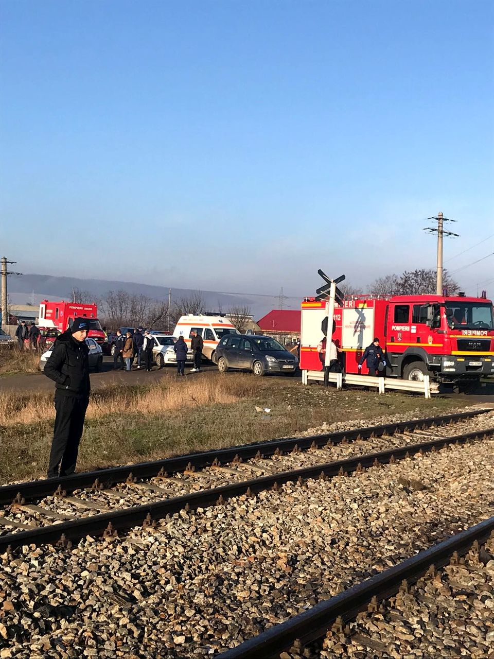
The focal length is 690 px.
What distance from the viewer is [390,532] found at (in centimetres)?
687

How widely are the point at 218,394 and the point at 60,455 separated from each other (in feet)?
34.3

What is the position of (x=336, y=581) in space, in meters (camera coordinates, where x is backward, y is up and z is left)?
(-5.47, -2.01, -0.71)

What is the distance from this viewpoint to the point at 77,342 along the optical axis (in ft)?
28.5

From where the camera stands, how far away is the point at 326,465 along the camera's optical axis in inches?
368

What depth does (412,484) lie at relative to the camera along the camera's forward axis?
29.2 ft

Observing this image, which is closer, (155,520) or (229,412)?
(155,520)

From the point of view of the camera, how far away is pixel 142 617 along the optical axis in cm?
470

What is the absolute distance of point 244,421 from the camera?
1423 cm

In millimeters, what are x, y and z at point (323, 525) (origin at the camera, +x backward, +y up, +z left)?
(-6906, -1977, -769)

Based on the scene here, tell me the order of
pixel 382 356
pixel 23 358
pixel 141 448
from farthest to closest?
pixel 23 358
pixel 382 356
pixel 141 448

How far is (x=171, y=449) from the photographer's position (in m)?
11.2

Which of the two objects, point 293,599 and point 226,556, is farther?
point 226,556

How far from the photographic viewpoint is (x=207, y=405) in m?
17.3

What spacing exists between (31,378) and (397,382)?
13.2 metres

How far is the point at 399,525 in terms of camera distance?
712 cm

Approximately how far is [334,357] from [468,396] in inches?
169

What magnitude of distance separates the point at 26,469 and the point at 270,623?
230 inches

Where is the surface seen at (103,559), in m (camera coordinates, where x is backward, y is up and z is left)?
(-5.76, -1.93, 1.21)

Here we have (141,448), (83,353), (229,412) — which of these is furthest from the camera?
(229,412)

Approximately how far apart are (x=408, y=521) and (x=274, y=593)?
2594 mm

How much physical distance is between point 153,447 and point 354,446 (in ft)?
11.3
